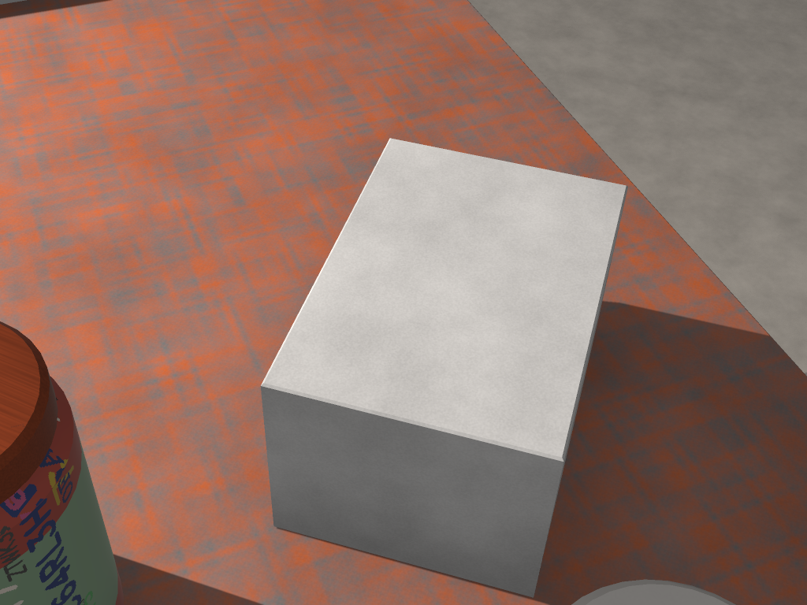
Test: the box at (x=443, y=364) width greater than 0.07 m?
Yes
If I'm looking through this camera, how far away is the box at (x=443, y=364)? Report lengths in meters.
0.341
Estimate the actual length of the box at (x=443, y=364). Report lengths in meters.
0.156
